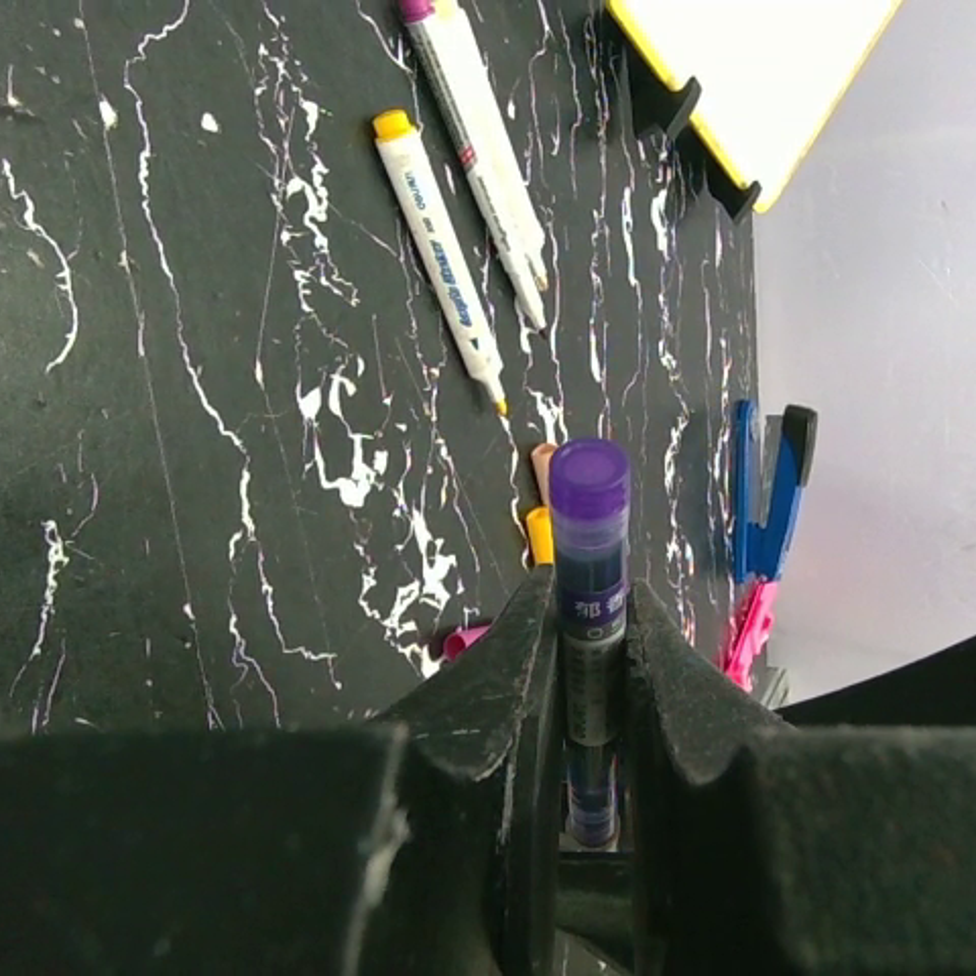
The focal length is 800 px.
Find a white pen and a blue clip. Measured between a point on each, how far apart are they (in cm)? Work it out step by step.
White pen: pixel (399, 143), depth ≈ 24.4 cm
Blue clip: pixel (761, 543), depth ≈ 65.0 cm
Offset across the image ≈ 24.2 cm
Depth offset = 65.0 - 24.4 = 40.6 cm
Straight-line distance = √(offset across the image² + depth offset²) = √(24.2² + 40.6²) = 47.3 cm
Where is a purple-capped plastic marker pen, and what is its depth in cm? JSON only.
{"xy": [588, 468], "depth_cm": 10.3}
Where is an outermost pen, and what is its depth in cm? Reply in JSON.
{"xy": [436, 45], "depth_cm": 25.9}
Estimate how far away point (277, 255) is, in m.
0.21
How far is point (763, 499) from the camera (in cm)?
66.0
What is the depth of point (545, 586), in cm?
13.6
